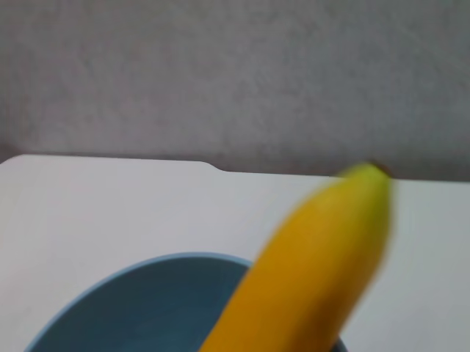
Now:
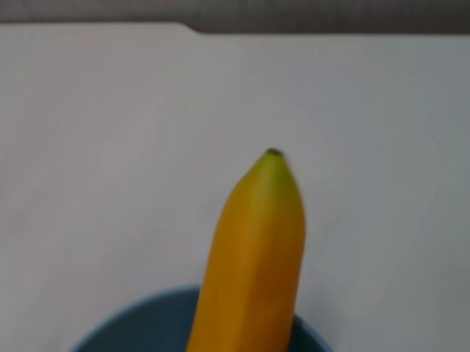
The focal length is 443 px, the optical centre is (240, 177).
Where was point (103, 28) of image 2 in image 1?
[132, 160]
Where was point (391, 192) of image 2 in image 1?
[403, 315]
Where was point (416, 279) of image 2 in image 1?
out of view
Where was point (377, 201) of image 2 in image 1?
[390, 323]
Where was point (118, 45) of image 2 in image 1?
[145, 175]
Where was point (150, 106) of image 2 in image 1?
[174, 228]
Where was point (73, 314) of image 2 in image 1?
out of view
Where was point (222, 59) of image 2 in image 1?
[240, 190]
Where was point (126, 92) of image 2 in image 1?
[152, 215]
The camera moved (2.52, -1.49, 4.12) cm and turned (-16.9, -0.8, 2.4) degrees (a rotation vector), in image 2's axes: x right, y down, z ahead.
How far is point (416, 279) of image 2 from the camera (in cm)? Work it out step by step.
In image 1: out of view, so can't triangulate
Estimated depth: about 28.2 cm
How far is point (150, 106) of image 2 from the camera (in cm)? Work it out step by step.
In image 1: (174, 228)
Lens distortion: small
Corrected for the turn = (174, 228) rotated by (16.9, 0.8, -2.4) degrees = (179, 99)
Shift in x = 179 - 150 = 29 px
Pixels from centre = 179 - 240 = -61 px
Depth = (focal length * move right - pixels from centre * move ahead) / shift = (443 * 2.52 - (-61) * 4.12) / 29 = (1116.36 - (-251.32)) / 29 = 1367.68 / 29 = 47.2 cm
